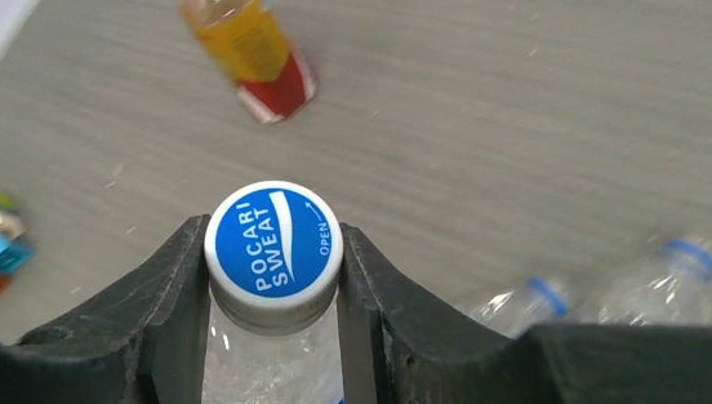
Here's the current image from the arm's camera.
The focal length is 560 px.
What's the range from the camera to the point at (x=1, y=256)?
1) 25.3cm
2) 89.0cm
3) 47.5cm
3)
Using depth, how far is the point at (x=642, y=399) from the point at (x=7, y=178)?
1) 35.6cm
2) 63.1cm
2)
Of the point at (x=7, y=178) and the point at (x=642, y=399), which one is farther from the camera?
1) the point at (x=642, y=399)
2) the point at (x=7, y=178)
2)
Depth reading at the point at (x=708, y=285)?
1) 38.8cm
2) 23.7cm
1)
